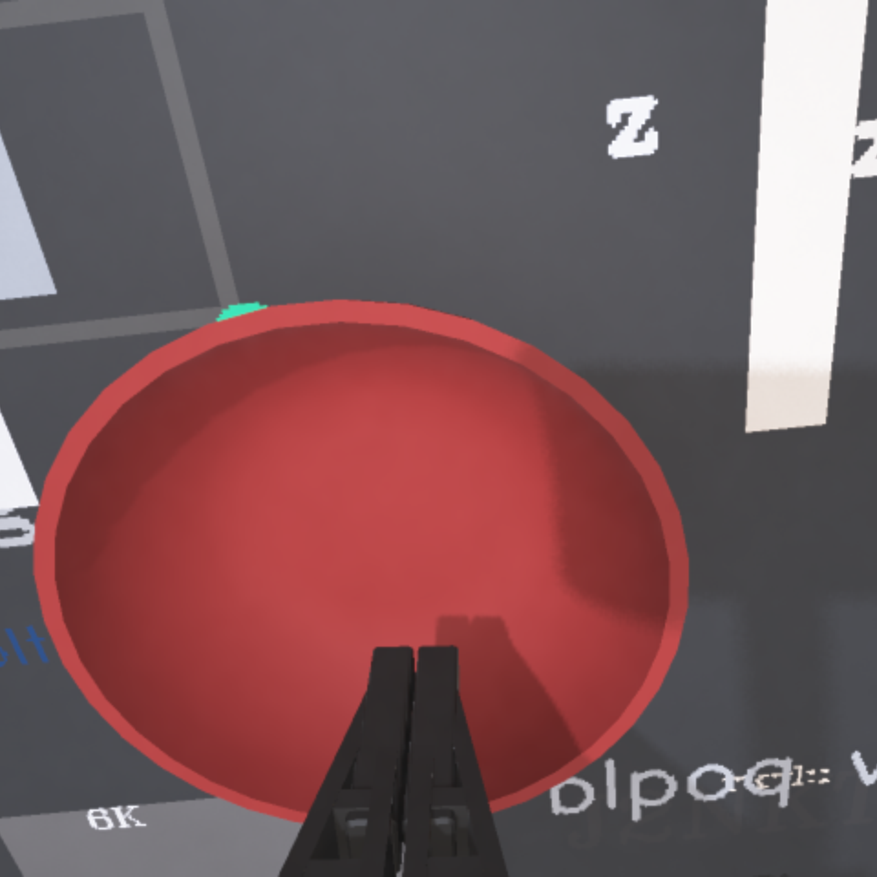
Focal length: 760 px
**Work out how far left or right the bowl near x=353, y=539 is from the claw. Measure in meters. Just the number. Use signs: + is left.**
0.014

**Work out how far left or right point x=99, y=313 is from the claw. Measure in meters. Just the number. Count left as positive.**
0.054

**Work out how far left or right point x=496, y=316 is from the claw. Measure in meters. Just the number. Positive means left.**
-0.014

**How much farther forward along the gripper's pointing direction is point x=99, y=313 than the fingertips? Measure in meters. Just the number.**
0.033

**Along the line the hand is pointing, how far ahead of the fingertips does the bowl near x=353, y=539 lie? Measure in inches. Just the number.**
1.1

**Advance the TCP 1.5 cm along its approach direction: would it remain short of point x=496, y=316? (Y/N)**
Y

